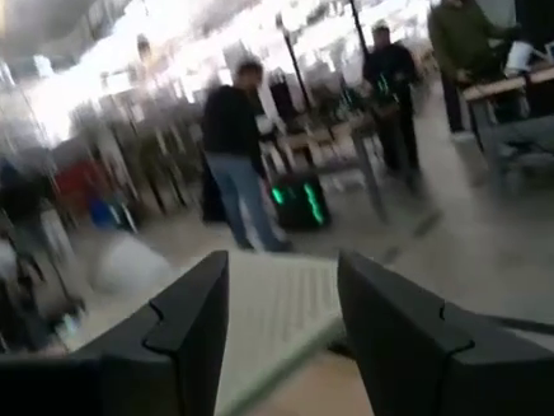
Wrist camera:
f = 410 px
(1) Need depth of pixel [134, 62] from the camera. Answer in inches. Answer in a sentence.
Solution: The range from the camera to pixel [134, 62] is 178.1 inches.
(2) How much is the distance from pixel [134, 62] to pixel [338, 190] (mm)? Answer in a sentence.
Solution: Between pixel [134, 62] and pixel [338, 190], the distance is 2680 millimeters.
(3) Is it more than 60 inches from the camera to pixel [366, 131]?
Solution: Yep.
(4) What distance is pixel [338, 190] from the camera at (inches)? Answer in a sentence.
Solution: Pixel [338, 190] sits 170.3 inches from the camera.
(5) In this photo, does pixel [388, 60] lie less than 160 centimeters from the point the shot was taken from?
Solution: Nope.
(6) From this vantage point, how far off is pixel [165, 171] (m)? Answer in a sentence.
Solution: From the lens, pixel [165, 171] is about 4.780 meters away.
